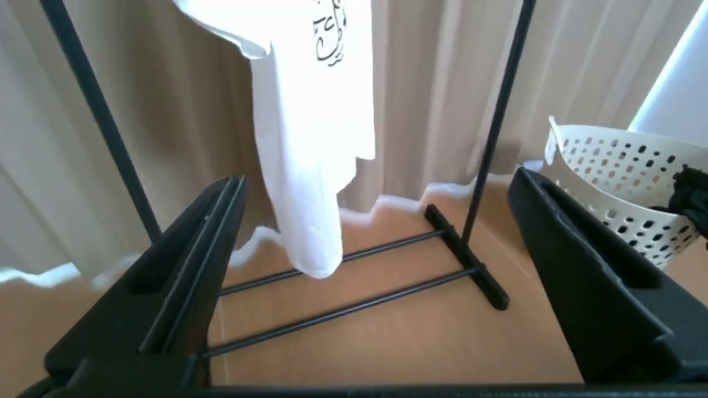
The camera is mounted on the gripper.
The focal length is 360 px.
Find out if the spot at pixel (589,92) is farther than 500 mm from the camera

Yep.

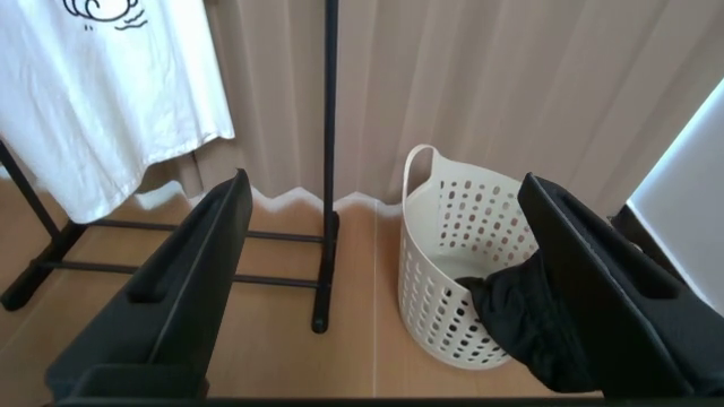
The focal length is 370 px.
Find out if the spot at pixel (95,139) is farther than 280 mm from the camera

Yep.

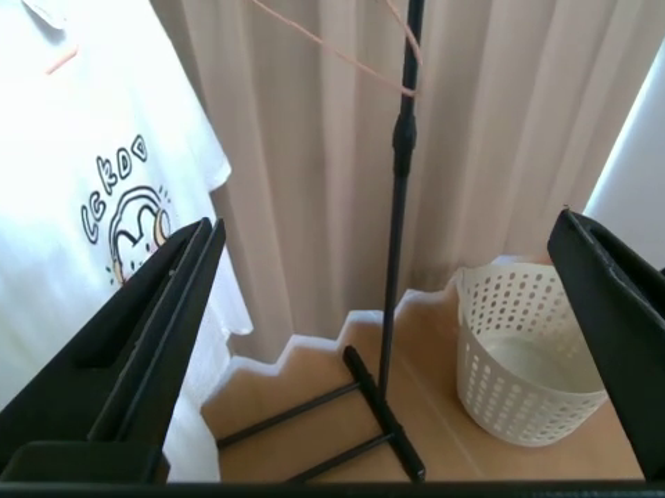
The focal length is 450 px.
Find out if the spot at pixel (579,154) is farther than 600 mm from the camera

Yep.

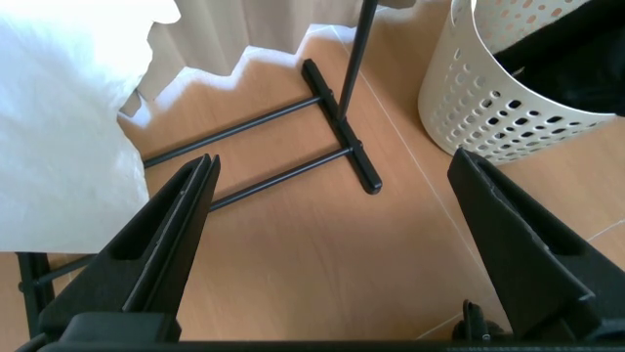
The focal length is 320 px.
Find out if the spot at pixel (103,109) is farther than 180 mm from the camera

Yep.

